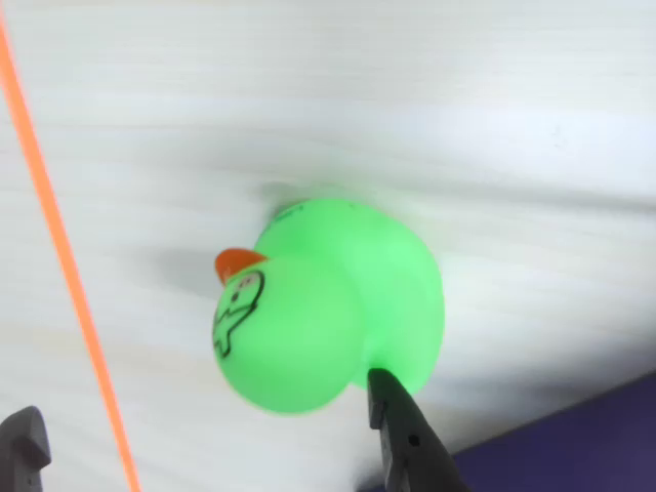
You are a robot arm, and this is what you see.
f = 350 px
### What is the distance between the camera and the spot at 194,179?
141 millimetres

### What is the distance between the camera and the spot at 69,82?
145 millimetres

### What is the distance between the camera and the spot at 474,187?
118 millimetres

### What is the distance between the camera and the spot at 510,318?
128 millimetres

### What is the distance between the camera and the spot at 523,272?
122 millimetres

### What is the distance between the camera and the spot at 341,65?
116 millimetres

